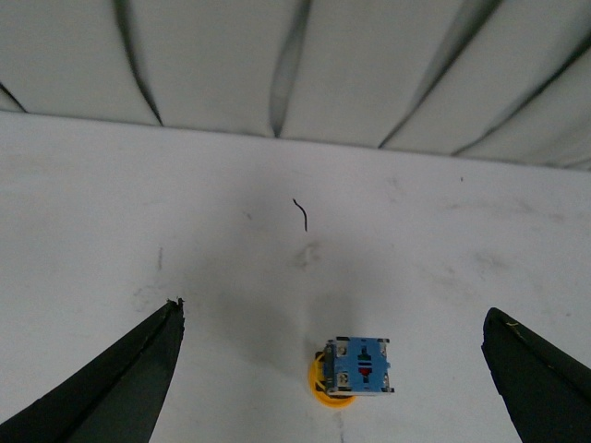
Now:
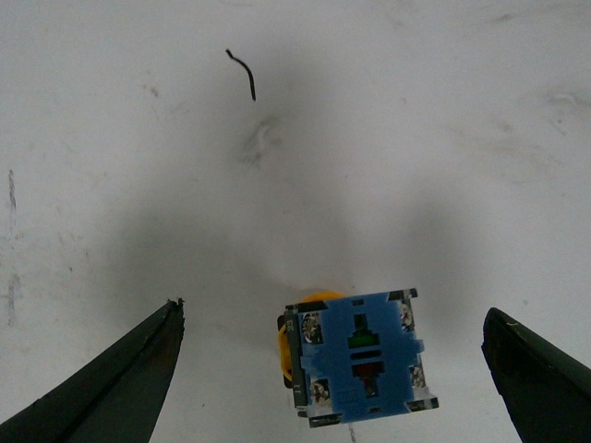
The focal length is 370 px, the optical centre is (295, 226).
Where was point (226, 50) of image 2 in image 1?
[293, 199]
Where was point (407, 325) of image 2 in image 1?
[383, 355]
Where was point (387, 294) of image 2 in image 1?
[376, 339]
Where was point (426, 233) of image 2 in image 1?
[398, 325]
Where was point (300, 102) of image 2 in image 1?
[332, 237]
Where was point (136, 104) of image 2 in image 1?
[237, 222]
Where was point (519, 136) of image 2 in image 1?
[458, 277]
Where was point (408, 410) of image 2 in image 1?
[381, 390]
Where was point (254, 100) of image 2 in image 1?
[306, 230]
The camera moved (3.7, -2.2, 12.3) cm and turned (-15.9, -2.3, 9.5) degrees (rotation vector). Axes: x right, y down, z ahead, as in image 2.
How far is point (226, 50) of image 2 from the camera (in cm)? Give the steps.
In image 1: (293, 199)
Lens distortion: small
Corrected for the turn = (293, 199) rotated by (15.9, 2.3, -9.5) degrees = (295, 91)
Shift in x = 295 - 226 = 69 px
Pixels from centre = 295 - 295 = 0 px
Depth = (focal length * move right - pixels from centre * move ahead) / shift = (370 * 3.7 - 0 * 12.3) / 69 = (1369 - 0) / 69 = 1369 / 69 = 19.8 cm
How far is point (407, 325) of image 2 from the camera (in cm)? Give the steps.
In image 1: (383, 355)
Lens distortion: small
Corrected for the turn = (383, 355) rotated by (15.9, 2.3, -9.5) degrees = (405, 232)
Shift in y = 232 - 325 = -93 px
Pixels from centre = 232 - 226 = 6 px
Depth = (focal length * move down - pixels from centre * move ahead) / shift = (370 * (-2.2) - 6 * 12.3) / (-93) = (-814 - 73.8) / (-93) = -887.8 / (-93) = 9.5 cm
